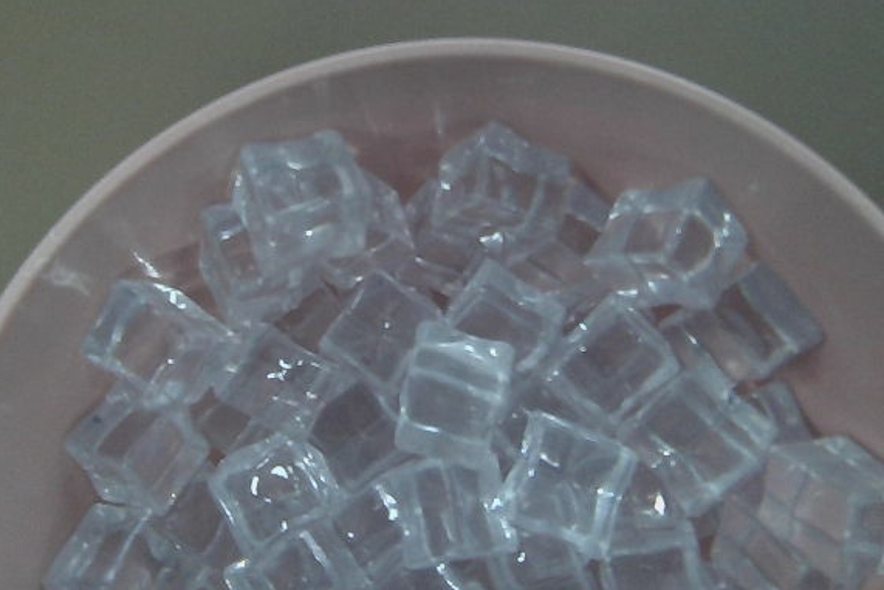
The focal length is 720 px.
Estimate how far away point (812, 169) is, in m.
0.13
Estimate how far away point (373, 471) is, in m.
0.17
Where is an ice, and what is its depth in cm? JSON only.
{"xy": [672, 245], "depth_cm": 15.5}
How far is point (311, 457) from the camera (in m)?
0.17
